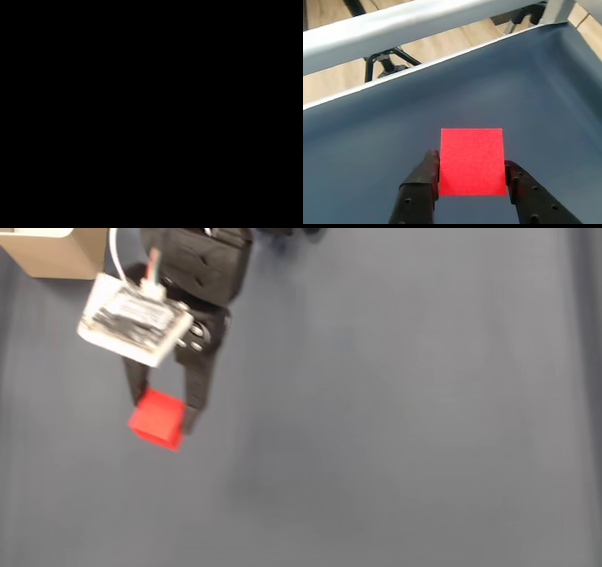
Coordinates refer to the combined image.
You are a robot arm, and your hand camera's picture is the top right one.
(1) Looking at this photo, what's the depth of the red cube at (471, 161) in centimetres?
Solution: 12.4 centimeters.
(2) The red cube at (471, 161): how wide in centimetres?
Solution: Somewhere near 3.8 centimeters.
